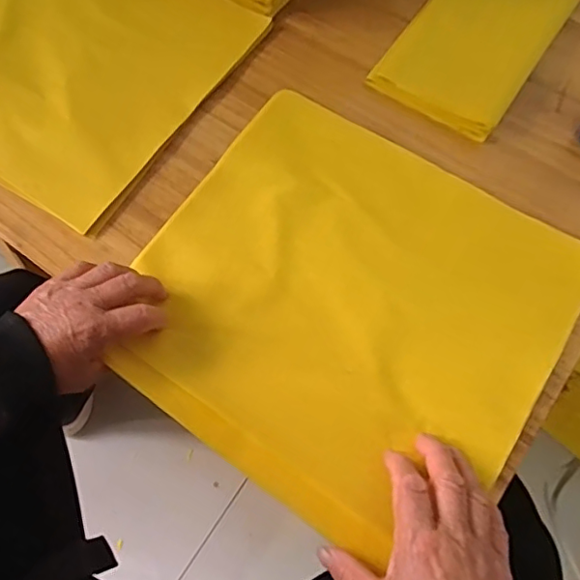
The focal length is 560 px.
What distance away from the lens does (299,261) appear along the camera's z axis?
1.558ft

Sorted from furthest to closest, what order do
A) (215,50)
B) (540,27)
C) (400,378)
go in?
(540,27), (215,50), (400,378)

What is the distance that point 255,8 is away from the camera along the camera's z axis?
1.884 ft

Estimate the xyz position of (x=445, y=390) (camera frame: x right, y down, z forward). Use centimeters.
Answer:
(11.5, 7.7, 44.9)

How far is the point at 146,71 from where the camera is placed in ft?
1.72

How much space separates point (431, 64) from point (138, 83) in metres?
0.28

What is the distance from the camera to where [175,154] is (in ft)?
1.66

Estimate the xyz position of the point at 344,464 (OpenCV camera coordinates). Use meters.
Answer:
(0.038, 0.128, 0.416)

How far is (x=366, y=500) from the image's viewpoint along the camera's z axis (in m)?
0.41

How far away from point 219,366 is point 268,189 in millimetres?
164

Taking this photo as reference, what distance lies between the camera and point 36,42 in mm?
522

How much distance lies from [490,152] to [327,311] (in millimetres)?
228

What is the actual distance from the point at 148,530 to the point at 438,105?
0.68 meters

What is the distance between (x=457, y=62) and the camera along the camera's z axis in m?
0.56

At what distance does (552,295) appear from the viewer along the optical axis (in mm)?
481

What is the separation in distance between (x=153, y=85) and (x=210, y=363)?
0.910 ft

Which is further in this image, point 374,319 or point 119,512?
point 119,512

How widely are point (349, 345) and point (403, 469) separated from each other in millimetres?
103

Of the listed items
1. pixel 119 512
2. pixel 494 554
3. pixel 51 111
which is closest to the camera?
pixel 494 554

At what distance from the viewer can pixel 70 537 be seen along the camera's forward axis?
1.446 ft

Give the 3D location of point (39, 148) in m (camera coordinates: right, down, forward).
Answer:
(-0.229, -0.130, 0.480)

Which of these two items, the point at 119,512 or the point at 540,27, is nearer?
the point at 540,27

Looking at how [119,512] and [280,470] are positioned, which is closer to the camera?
[280,470]
